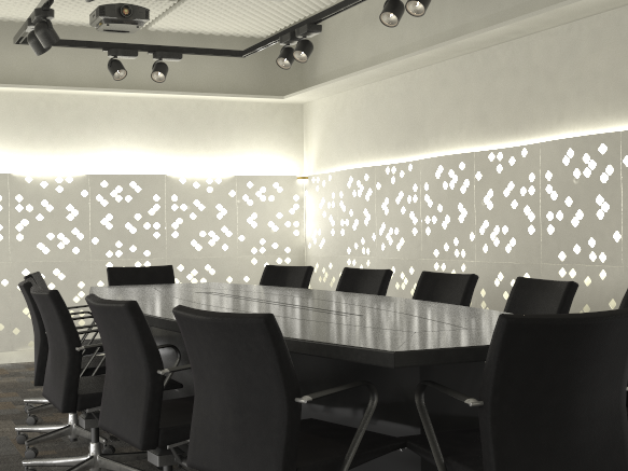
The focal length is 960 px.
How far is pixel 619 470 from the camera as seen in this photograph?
2383 millimetres

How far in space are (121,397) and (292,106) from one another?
5.33 metres

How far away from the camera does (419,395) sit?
248cm

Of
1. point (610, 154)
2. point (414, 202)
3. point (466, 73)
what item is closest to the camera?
point (610, 154)

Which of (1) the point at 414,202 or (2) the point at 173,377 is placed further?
(1) the point at 414,202

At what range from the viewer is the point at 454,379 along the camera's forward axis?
109 inches

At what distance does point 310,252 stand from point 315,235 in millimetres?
160

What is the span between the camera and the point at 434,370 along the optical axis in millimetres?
2730

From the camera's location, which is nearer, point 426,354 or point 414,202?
point 426,354

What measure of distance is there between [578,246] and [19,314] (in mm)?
4032

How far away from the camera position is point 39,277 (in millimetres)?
5050

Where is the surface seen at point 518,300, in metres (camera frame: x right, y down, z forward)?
(0.81, 0.26, 3.84)

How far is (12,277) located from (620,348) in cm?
538

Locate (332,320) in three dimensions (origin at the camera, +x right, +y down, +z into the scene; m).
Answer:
(0.06, 0.28, 3.15)

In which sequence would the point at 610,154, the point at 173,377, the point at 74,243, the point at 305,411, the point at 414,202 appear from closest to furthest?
the point at 305,411, the point at 173,377, the point at 610,154, the point at 414,202, the point at 74,243

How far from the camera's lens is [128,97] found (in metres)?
7.40

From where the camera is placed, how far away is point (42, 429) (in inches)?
168

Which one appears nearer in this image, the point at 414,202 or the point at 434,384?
the point at 434,384

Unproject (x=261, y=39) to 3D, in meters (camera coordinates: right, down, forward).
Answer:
(-0.44, -1.62, 7.89)

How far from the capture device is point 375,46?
6.94 metres

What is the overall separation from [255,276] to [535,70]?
317 centimetres

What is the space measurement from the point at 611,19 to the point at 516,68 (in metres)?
0.75

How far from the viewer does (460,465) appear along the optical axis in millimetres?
2363
